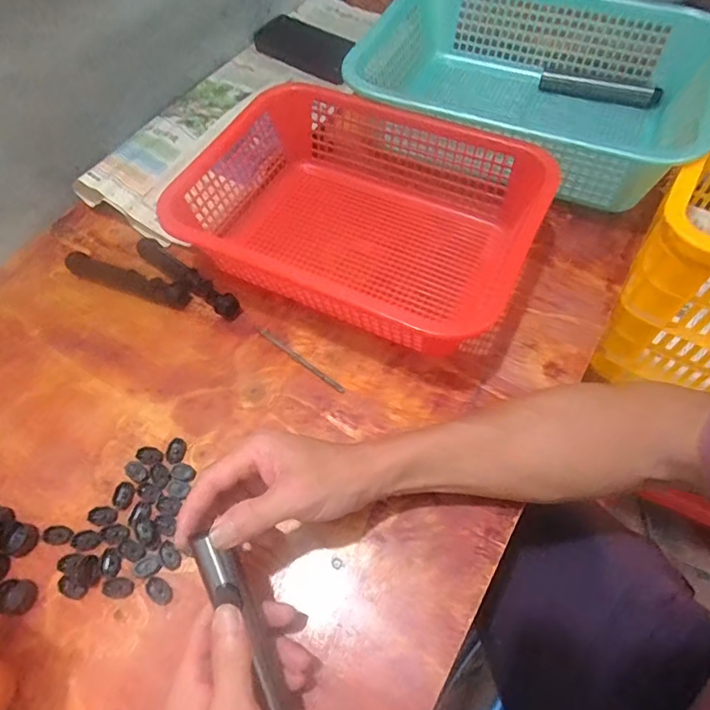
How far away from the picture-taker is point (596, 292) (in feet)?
1.671

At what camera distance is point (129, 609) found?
37.8 centimetres

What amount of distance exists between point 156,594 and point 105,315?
11.29 inches

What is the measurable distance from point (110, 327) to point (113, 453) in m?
0.140

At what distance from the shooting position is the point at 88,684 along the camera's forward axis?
356 mm

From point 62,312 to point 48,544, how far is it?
24.0 cm

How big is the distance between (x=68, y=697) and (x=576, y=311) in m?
0.538

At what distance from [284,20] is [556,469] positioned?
0.720 metres

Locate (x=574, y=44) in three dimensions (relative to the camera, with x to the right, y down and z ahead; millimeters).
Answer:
(291, -411, 653)

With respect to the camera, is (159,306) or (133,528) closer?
(133,528)

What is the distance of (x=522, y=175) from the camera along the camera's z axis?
1.662ft

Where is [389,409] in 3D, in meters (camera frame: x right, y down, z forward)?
(0.032, 0.050, 0.453)

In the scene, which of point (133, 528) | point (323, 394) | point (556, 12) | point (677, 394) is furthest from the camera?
point (556, 12)

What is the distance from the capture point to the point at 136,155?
57.3 cm

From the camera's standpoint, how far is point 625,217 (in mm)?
557

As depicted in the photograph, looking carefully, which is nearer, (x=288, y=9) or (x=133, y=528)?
(x=133, y=528)

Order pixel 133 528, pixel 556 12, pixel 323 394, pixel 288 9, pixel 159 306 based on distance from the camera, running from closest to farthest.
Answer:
pixel 133 528 < pixel 323 394 < pixel 159 306 < pixel 556 12 < pixel 288 9

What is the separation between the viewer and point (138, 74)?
1.932ft

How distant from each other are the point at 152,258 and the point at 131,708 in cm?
41.1

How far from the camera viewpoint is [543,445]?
36.8 cm

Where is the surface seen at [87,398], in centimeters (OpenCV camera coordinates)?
(-25.6, 4.2, 47.2)

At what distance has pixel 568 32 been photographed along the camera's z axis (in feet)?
2.110
